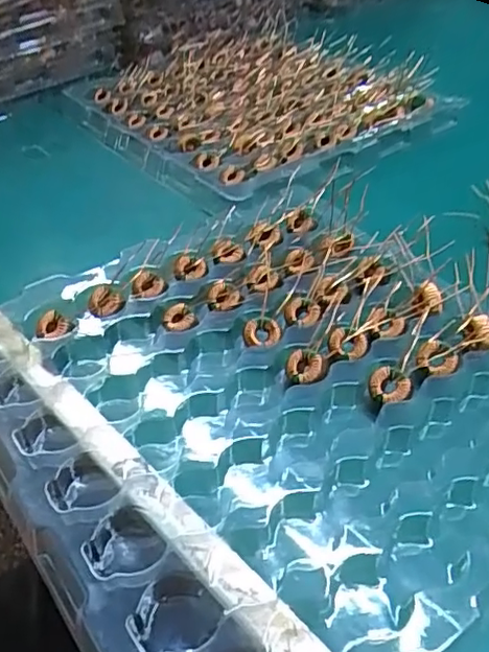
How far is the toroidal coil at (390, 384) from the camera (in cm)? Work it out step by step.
Edges: (367, 385), (413, 385)
Actual size: about 2.4 cm
Size in the image = 413 - 367 = 46 px
Focal length: about 620 px
Depth = focal length * actual size / size in the image = 620 * 2.4 / 46 = 32.3 cm
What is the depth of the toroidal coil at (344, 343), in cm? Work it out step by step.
Edges: (326, 343), (369, 343)
Actual size: about 2.4 cm
Size in the image = 369 - 326 = 43 px
Depth = focal length * actual size / size in the image = 620 * 2.4 / 43 = 34.6 cm
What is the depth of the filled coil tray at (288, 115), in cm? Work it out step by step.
Edges: (65, 92), (462, 105)
Actual size: about 41.1 cm
Size in the image = sqrt((462 - 65)^2 + (105 - 92)^2) = 397 px
Depth = focal length * actual size / size in the image = 620 * 41.1 / 397 = 64.2 cm
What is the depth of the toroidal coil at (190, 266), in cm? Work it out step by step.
Edges: (172, 267), (208, 267)
Actual size: about 2.4 cm
Size in the image = 208 - 172 = 36 px
Depth = focal length * actual size / size in the image = 620 * 2.4 / 36 = 41.3 cm
